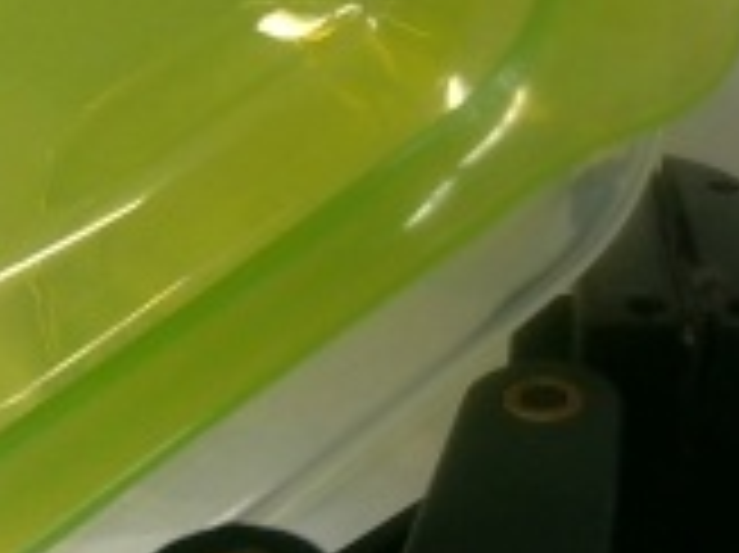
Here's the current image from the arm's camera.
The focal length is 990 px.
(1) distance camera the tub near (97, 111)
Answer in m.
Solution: Depth: 0.149 meters.
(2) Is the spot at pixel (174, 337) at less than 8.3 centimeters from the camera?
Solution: no
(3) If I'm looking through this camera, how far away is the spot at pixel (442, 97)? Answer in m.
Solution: It's about 0.129 meters away.
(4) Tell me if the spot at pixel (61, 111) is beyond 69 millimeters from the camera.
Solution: yes
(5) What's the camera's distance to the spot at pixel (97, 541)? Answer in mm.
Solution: The spot at pixel (97, 541) sits about 114 millimeters away.
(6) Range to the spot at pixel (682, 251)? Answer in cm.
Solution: 8.7 centimeters or so.
